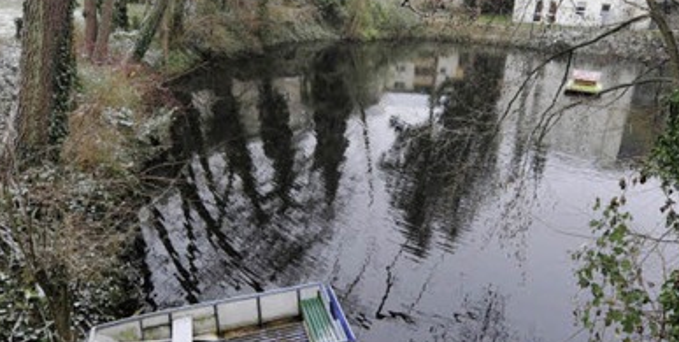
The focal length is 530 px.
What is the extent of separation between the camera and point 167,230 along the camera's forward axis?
36.4ft

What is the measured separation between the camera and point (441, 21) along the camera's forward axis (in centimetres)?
858

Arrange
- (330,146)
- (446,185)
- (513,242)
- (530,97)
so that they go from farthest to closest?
(530,97) > (330,146) > (446,185) > (513,242)

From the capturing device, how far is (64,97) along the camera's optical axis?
9.86m

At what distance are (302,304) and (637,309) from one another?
480cm

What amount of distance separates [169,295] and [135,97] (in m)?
7.98

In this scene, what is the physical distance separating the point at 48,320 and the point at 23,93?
3924 millimetres

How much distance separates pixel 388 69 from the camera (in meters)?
27.3

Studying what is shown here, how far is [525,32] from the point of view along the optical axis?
33.5ft

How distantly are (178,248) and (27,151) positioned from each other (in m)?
3.13

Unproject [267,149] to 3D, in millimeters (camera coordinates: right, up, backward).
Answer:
(-2153, 661, -15957)

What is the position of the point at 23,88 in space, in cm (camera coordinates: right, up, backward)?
(-525, 139, -897)

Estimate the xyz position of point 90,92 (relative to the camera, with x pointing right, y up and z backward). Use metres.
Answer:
(-6.32, 2.03, -13.59)

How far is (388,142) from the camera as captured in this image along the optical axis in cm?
1707

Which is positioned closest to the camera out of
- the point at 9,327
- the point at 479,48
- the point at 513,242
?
the point at 9,327

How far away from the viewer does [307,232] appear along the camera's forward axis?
38.1 feet

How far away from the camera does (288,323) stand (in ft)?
27.1

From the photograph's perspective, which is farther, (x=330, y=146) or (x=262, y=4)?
(x=262, y=4)

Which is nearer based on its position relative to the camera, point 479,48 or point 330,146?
point 330,146

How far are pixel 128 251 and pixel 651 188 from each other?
1211 cm

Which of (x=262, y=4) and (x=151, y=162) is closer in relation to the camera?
(x=151, y=162)

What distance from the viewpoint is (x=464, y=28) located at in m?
8.03

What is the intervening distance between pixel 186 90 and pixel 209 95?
0.94 meters
